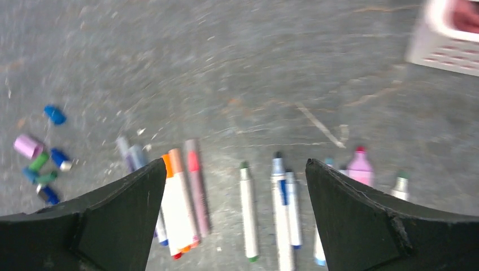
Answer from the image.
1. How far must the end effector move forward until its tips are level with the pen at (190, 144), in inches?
about 4.2 in
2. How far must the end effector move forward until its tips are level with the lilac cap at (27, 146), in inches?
about 5.4 in
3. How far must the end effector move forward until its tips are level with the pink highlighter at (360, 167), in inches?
about 1.9 in
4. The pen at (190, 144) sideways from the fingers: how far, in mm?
59 mm to the left
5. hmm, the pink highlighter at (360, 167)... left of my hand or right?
right
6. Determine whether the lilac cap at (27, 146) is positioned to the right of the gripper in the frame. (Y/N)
N
